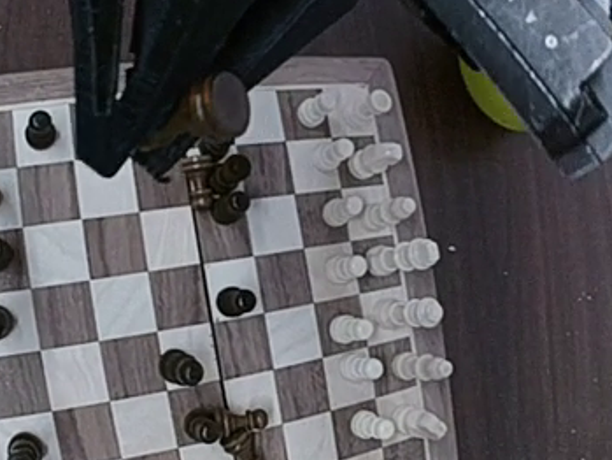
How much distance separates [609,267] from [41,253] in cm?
44.6

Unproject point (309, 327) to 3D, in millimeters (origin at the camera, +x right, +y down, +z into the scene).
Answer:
(2, 53, 323)

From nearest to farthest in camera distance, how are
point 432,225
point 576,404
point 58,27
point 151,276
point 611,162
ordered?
1. point 151,276
2. point 58,27
3. point 432,225
4. point 576,404
5. point 611,162

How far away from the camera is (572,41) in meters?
0.085

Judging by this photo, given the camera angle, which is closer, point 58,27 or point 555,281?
point 58,27

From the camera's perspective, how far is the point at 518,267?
428 millimetres

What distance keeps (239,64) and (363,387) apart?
232 mm

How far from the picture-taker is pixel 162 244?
11.64 inches

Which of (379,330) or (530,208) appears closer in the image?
(379,330)

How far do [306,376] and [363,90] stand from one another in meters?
0.174

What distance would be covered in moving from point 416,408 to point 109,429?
180 millimetres

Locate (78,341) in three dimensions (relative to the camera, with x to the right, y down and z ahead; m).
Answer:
(-0.110, 0.054, 0.272)

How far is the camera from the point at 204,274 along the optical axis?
30.3 cm

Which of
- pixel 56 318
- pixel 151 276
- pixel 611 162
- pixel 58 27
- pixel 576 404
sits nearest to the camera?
pixel 56 318

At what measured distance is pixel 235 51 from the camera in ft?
0.486

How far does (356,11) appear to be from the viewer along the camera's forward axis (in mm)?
399

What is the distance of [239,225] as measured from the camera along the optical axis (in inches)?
12.38

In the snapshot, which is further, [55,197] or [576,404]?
[576,404]

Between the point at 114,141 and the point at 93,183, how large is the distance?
0.511 ft

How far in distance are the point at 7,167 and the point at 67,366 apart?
0.103 m

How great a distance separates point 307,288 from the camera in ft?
1.070

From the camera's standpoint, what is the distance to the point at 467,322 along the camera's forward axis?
0.401 m

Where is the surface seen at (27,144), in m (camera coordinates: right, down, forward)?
(-0.139, -0.043, 0.274)
